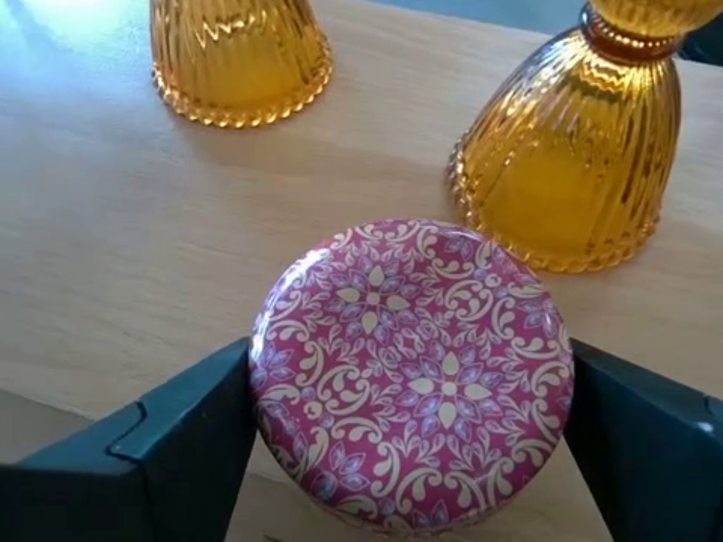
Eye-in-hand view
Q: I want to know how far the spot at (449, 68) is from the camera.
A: 7.7 inches.
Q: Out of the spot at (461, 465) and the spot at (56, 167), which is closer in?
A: The spot at (461, 465).
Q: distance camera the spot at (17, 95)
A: 7.3 inches.
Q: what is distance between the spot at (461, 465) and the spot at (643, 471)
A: 1.1 inches.
